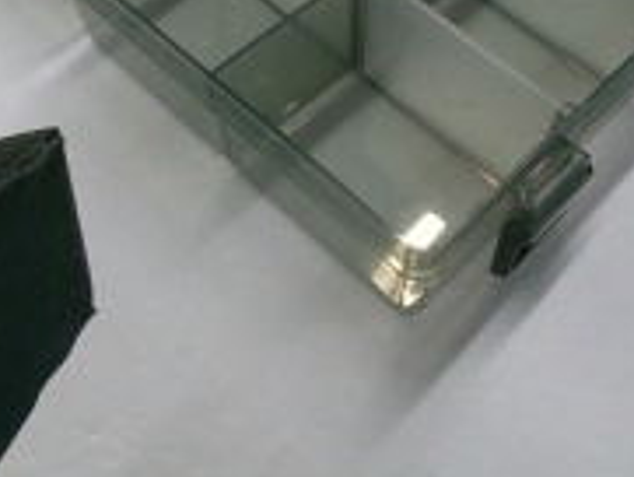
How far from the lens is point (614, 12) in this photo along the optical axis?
0.195 m

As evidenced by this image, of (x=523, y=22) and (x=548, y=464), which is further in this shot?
(x=523, y=22)

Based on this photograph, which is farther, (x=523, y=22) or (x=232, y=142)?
(x=523, y=22)

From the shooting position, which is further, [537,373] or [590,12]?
[590,12]

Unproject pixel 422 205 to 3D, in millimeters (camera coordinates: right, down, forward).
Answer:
(28, -9, 200)

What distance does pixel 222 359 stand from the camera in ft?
0.601

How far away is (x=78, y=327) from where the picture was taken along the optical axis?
0.097 meters

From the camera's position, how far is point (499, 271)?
18.2 cm

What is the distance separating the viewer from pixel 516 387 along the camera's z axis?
0.584ft

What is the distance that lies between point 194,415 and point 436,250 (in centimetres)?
7.0

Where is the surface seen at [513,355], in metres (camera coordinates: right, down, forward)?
(0.048, 0.029, 0.181)

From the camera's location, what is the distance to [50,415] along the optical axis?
17.8cm

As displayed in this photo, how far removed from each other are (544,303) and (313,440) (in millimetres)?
66

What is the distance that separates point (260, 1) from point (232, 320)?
0.102 metres

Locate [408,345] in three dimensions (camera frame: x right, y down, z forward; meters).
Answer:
(0.022, 0.026, 0.184)

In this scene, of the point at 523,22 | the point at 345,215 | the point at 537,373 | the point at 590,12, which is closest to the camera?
the point at 345,215

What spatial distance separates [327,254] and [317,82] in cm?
4.8

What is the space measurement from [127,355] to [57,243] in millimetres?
98

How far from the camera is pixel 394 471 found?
170 millimetres

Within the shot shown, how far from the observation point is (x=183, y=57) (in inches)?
6.75

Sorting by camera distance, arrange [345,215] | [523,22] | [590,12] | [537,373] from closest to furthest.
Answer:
[345,215] → [537,373] → [590,12] → [523,22]

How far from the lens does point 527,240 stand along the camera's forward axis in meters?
0.167

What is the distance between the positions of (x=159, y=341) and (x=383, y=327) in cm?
5.4
